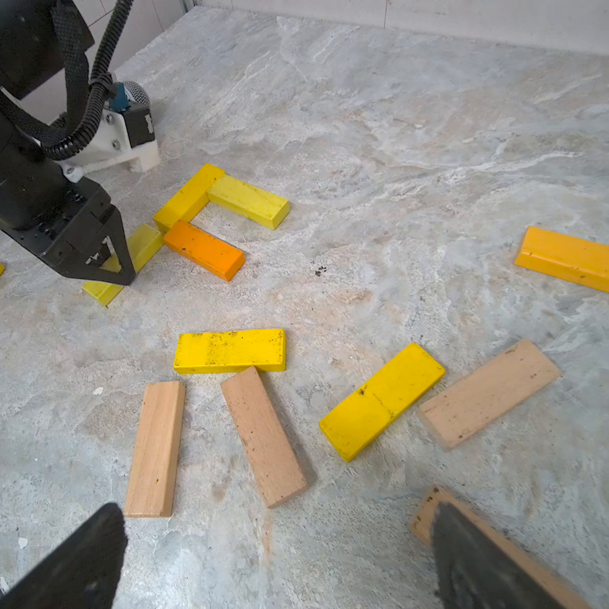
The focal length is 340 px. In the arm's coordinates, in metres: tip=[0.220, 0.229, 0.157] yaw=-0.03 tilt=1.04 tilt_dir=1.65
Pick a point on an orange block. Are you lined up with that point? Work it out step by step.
Orange block: at (210, 252)
Spot straight below the gripper: (314, 540)
Offset right in the picture ≈ -0.086 m
Offset up in the picture ≈ 0.221 m
Picture right, in the arm's axes = (cos(yaw), sin(yaw)) = (cos(-0.03), sin(-0.03)) = (1.000, -0.030)
Picture up, in the arm's axes = (-sin(yaw), cos(yaw)) = (0.030, 1.000)
Move = offset right * picture right + offset up * picture up = -0.086 * (1.000, -0.030) + 0.221 * (0.030, 1.000) = (-0.079, 0.224) m
New position = tip + move = (0.220, 0.229) + (-0.079, 0.224) = (0.141, 0.453) m
Distance to move = sqrt((-0.079)^2 + 0.224^2) = 0.238 m
Lined up (within 0.02 m)? 0.238 >= 0.02, so no
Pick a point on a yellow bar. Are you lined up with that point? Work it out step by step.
Yellow bar: at (237, 195)
Spot straight below the gripper: (314, 540)
Offset right in the picture ≈ -0.063 m
Offset up in the picture ≈ 0.289 m
Picture right, in the arm's axes = (cos(yaw), sin(yaw)) = (cos(-0.03), sin(-0.03)) = (1.000, -0.030)
Picture up, in the arm's axes = (-sin(yaw), cos(yaw)) = (0.030, 1.000)
Move = offset right * picture right + offset up * picture up = -0.063 * (1.000, -0.030) + 0.289 * (0.030, 1.000) = (-0.054, 0.291) m
New position = tip + move = (0.220, 0.229) + (-0.054, 0.291) = (0.166, 0.520) m
Distance to move = sqrt((-0.054)^2 + 0.291^2) = 0.296 m
Lined up (within 0.02 m)? 0.296 >= 0.02, so no
